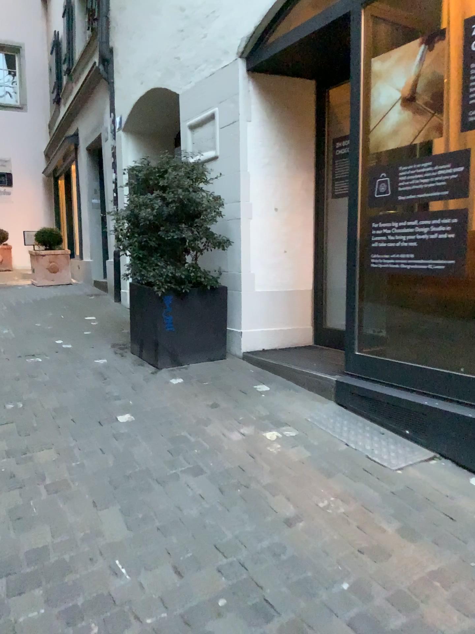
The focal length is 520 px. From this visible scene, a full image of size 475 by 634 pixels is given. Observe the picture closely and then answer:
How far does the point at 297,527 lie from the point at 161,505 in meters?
0.57

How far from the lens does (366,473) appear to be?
2.44m

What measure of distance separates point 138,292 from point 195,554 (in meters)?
2.64

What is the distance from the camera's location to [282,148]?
427 centimetres

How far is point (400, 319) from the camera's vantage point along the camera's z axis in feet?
9.80

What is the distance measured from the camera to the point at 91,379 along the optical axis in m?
3.66

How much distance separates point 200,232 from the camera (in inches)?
153

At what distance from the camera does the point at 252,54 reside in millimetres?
3943

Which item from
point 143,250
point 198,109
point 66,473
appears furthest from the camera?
point 198,109

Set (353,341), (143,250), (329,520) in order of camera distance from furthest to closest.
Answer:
(143,250) > (353,341) > (329,520)

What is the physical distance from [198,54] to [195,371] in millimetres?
2707

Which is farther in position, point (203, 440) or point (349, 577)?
point (203, 440)

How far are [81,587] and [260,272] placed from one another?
9.68ft

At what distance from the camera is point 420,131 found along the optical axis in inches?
110

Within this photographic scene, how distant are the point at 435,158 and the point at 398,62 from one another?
0.63 metres

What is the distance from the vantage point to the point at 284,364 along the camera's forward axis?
3.87 meters

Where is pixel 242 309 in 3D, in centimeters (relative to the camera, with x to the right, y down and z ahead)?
(5, 0, 427)

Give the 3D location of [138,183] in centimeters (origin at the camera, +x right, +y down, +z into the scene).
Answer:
(-73, -94, 390)

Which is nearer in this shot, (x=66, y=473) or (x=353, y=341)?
(x=66, y=473)

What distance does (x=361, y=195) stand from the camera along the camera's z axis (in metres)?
3.14

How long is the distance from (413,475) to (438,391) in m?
0.51

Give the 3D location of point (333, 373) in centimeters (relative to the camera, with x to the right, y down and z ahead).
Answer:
(65, 42, 348)
